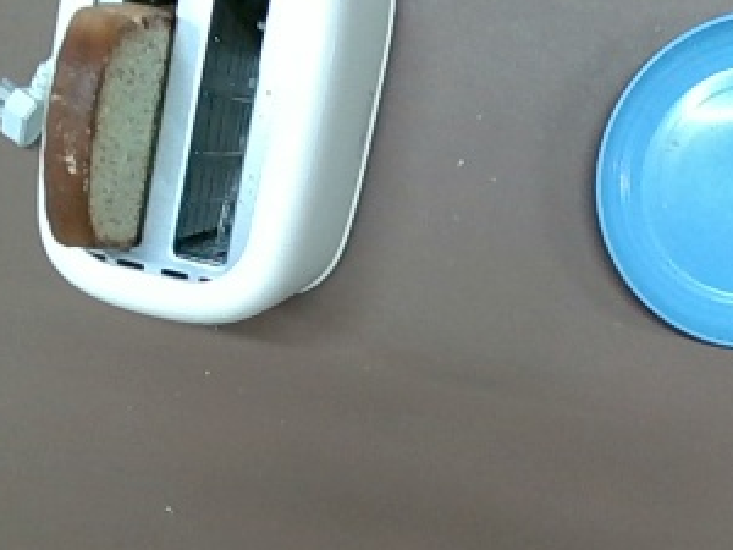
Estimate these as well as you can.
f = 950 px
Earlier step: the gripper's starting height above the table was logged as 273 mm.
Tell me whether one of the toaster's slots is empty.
Yes, one is empty.

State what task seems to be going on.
Bread is apparently being moved between the toaster and the plate.

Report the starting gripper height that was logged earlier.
273 mm

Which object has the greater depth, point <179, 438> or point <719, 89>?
Point <179, 438>.

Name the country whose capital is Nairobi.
Kenya

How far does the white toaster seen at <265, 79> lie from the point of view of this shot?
~437 millimeters.

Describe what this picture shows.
A white toaster with a slice of bread in its left slot sits on a brown surface, with part of a blue plate at the right edge.

